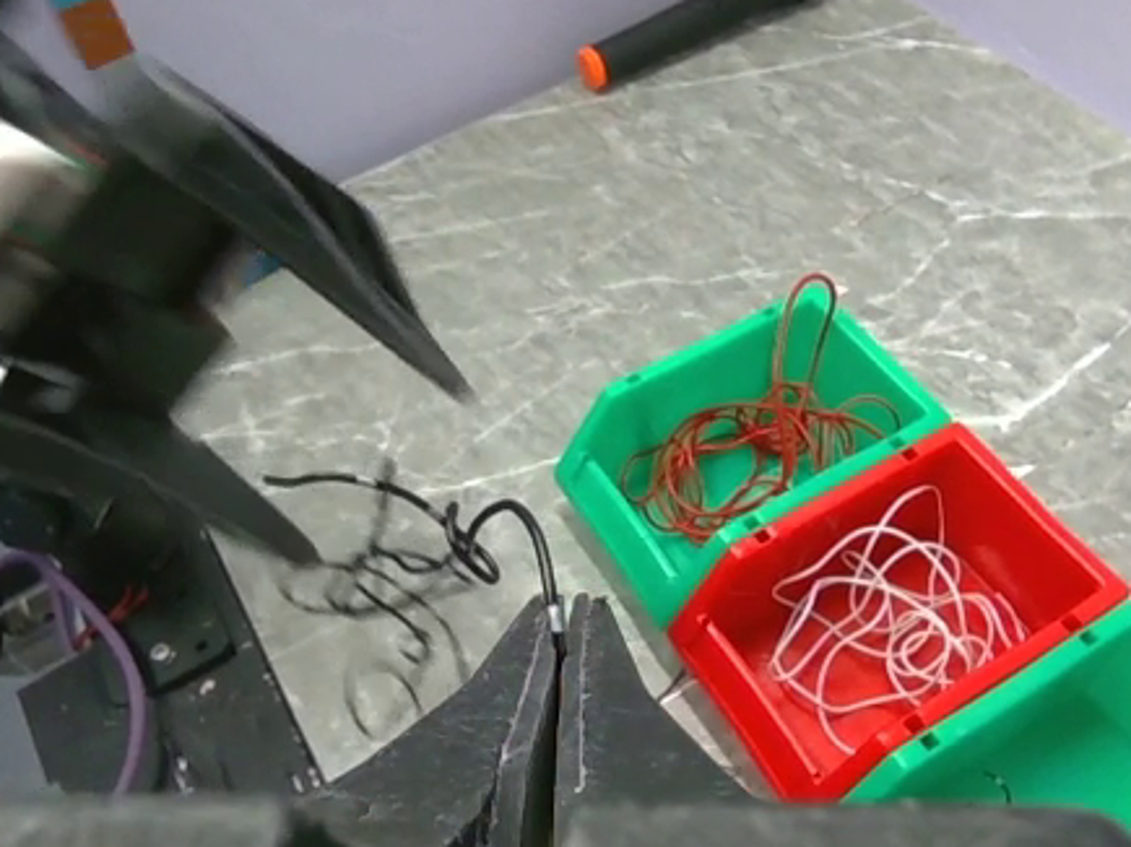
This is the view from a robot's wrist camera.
I'm curious how wide the bright red plastic bin at <1020, 554> is.
Answer:
12.0 cm
How long is the bright red plastic bin at <1020, 554>?
Answer:
18.2 cm
Report the depth value at the green plastic bin at <1124, 728>.
Answer:
49.4 cm
